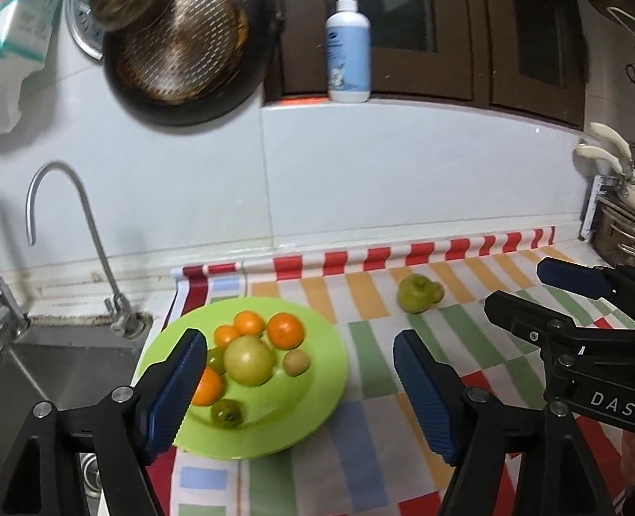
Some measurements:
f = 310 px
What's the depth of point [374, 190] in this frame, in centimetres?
43.5 cm
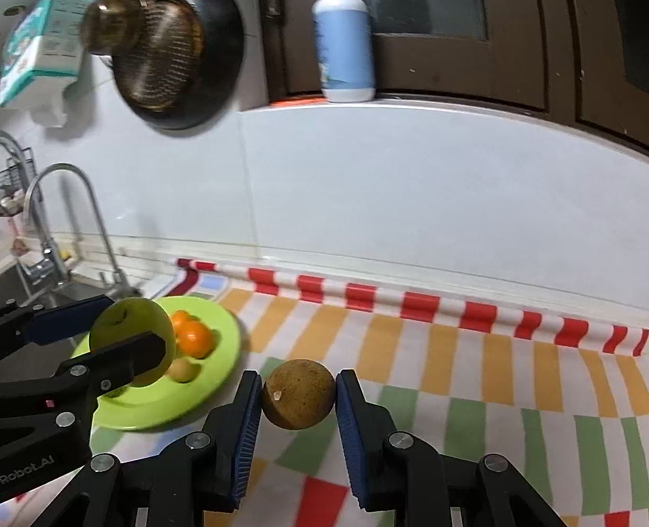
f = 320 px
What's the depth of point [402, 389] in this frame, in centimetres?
29.2 cm
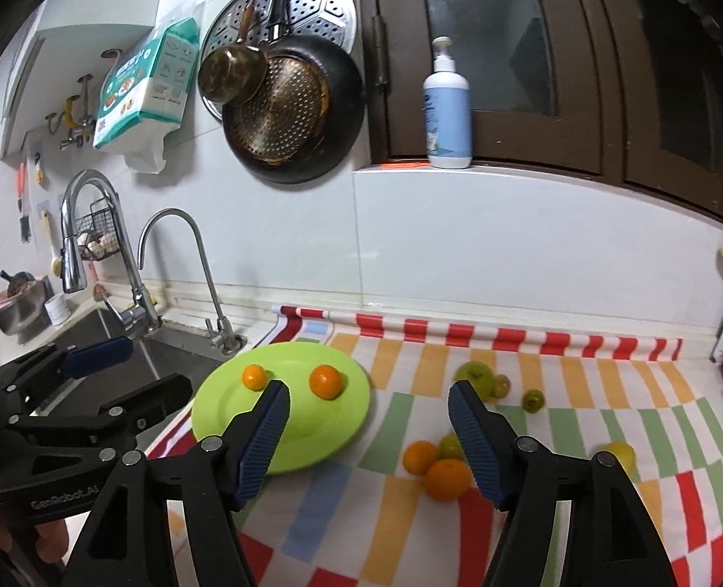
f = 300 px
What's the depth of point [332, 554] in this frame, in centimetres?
17.2 cm
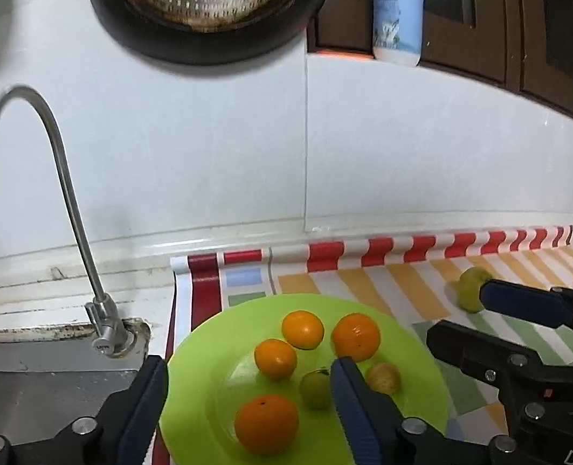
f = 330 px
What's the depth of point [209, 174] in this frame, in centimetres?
34.0 cm
